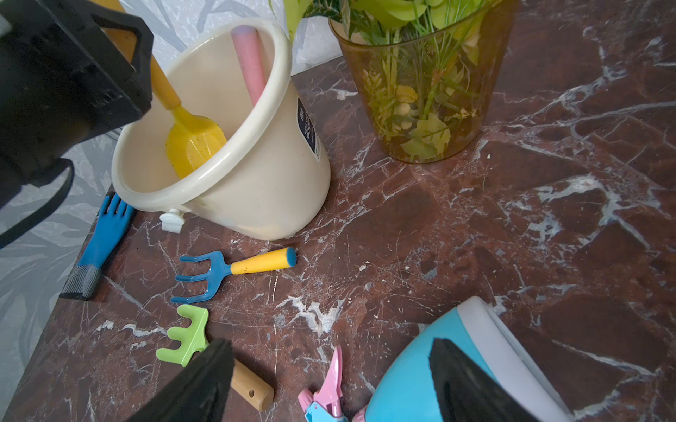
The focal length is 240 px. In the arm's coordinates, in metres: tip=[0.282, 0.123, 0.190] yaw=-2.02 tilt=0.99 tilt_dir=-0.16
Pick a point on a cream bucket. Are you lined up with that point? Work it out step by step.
Cream bucket: pixel (271, 174)
Spot straight below the gripper: (401, 344)
Error right in the picture ≈ -0.089 m
Error up in the picture ≈ 0.138 m
Picture right, in the arm's axes = (cos(yaw), sin(yaw)) = (cos(-2.02), sin(-2.02)) = (-0.434, -0.901)
Picture up, in the arm's axes = (-sin(yaw), cos(yaw)) = (0.901, -0.434)
Move = error right × picture right + error up × picture up = -0.089 × (-0.434, -0.901) + 0.138 × (0.901, -0.434) = (0.163, 0.020) m
New position = tip + move = (0.282, 0.123) + (0.163, 0.020) = (0.445, 0.143) m
Distance to move = √(0.163² + 0.020²) = 0.164 m
Lined up (within 0.02 m)? 0.164 ≥ 0.02, so no
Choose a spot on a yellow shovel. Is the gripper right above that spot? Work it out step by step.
Yellow shovel: pixel (193, 142)
Spot straight below the gripper: (401, 344)
Error right in the picture ≈ -0.174 m
Error up in the picture ≈ 0.178 m
Picture right, in the arm's axes = (cos(yaw), sin(yaw)) = (cos(-2.02), sin(-2.02)) = (-0.434, -0.901)
Picture up, in the arm's axes = (-sin(yaw), cos(yaw)) = (0.901, -0.434)
Move = error right × picture right + error up × picture up = -0.174 × (-0.434, -0.901) + 0.178 × (0.901, -0.434) = (0.236, 0.080) m
New position = tip + move = (0.282, 0.123) + (0.236, 0.080) = (0.518, 0.203) m
Distance to move = √(0.236² + 0.080²) = 0.249 m
Lined up (within 0.02 m)? 0.249 ≥ 0.02, so no
